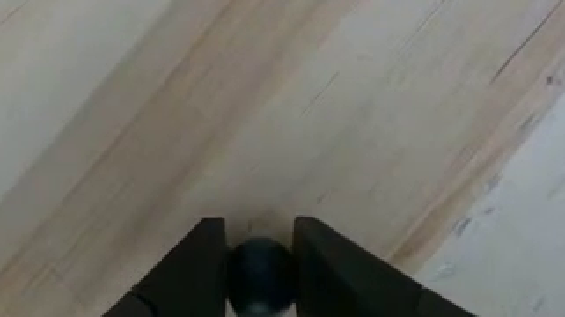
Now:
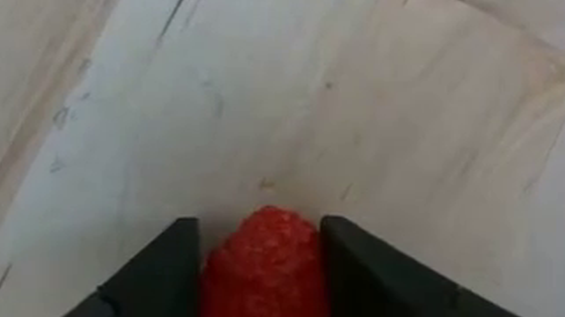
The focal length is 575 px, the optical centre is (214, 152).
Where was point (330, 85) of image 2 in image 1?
out of view
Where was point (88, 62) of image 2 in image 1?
[498, 177]
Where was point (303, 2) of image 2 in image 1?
out of view
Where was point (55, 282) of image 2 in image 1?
out of view
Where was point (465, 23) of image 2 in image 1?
out of view
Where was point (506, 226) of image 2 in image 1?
out of view
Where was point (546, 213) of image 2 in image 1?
out of view
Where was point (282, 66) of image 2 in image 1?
out of view
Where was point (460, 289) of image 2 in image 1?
on the gripper
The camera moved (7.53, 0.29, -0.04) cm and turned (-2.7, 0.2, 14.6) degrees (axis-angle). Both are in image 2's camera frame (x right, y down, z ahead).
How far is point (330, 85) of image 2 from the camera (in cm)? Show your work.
Match in image 1: out of view, so can't triangulate
Depth ≈ 10.8 cm
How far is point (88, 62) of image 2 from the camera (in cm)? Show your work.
Match in image 1: (498, 177)
Lens distortion: small
Corrected for the turn = (498, 177) rotated by (2.7, -0.2, -14.6) degrees = (490, 78)
Shift in x = 490 - 88 = 402 px
Pixels from centre = 490 - 214 = 276 px
Depth = (focal length · move right - pixels from centre · move ahead) / shift = (575 · 7.53 - 276 · (-0.04)) / 402 = (4329.75 - (-11.04)) / 402 = 4340.79 / 402 = 10.8 cm
